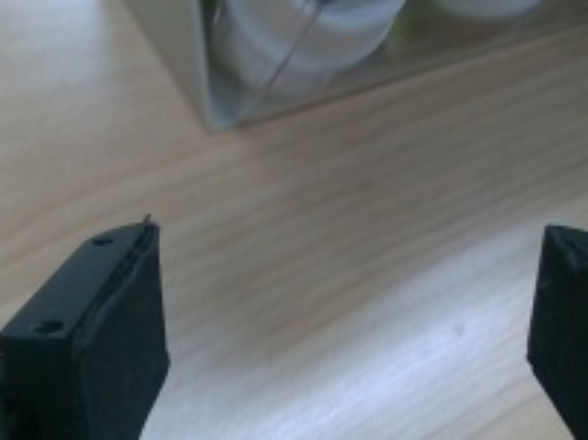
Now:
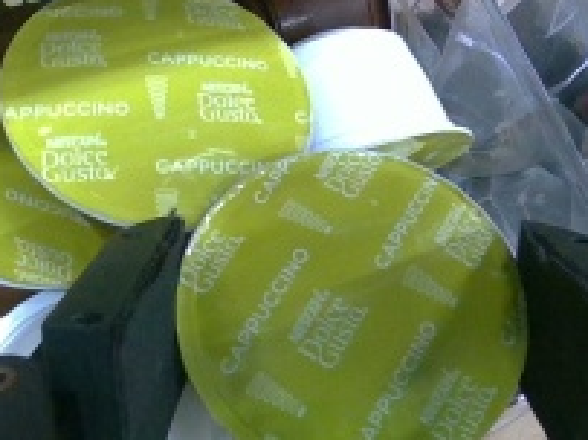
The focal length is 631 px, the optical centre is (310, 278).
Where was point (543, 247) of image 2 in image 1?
on the gripper
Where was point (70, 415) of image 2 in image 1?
on the gripper
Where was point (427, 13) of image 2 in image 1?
out of view
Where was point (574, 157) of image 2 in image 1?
out of view
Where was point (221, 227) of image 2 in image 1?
out of view
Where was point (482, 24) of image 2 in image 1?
out of view
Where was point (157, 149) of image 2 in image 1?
out of view
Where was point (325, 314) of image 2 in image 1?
out of view
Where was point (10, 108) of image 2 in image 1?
out of view
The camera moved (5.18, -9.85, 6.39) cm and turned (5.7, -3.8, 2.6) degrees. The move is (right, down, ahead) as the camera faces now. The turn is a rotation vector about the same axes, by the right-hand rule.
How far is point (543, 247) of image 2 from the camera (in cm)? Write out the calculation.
Match in image 1: it moves with the camera, so can't triangulate
Depth ≈ 9.1 cm
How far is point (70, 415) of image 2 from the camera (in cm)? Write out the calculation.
Match in image 1: it moves with the camera, so can't triangulate
Depth ≈ 7.1 cm
